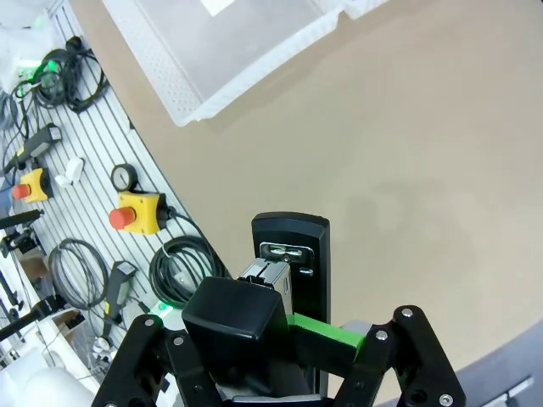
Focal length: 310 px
Query: Of point column 370, row 242 and the black stapler near column 293, row 264, is the latter farther from the camera?
Result: No.
Query: what depth is point column 68, row 197 at
Result: 647 millimeters.
Query: Which is closest to the camera between point column 267, row 370 and point column 114, row 69?
Result: Point column 267, row 370.
Query: Pick the farther one: point column 273, row 331 or point column 228, row 220.
Result: Point column 228, row 220.
Query: Tell me if point column 139, row 225 is beyond 920 millimeters from the camera.
Result: No.
Query: Work out how far the black stapler near column 293, row 264 is from point column 273, row 331.
Result: 35 millimeters.
